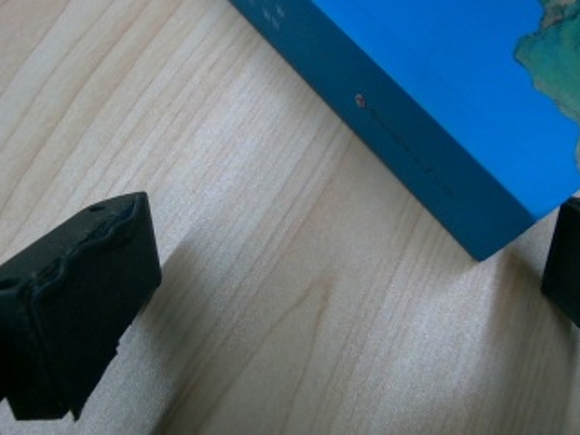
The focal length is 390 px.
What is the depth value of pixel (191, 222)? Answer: 0.105 meters.
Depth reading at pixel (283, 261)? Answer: 0.100 meters.
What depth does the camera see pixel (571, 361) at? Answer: 0.086 meters.
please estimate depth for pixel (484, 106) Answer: 0.081 meters.
